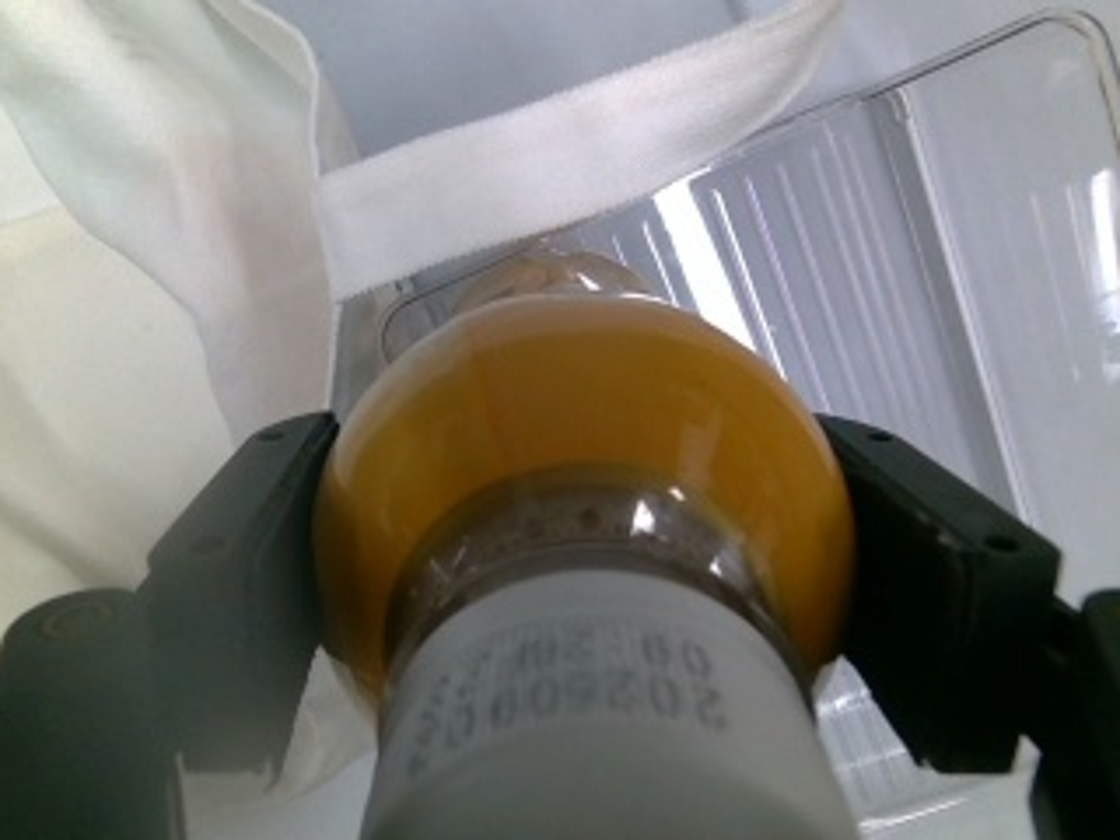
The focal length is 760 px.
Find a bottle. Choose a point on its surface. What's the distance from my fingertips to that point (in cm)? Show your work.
Where the fingertips would meet: pixel (559, 463), depth: about 11.2 cm
Bottle: pixel (586, 509), depth: about 7.0 cm
Forward = object depth - fingertip depth = 7.0 - 11.2 = -4.2 cm
Right of the fingertips: about -0.1 cm
Down from the fingertips: about 0.2 cm
Total distance = sqrt(forward^2 + right^2 + down^2) = sqrt((-4.2)^2 + (-0.1)^2 + 0.2^2) = 4.2 cm
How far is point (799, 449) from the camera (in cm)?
7.9
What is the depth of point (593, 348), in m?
0.077
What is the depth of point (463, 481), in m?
0.074
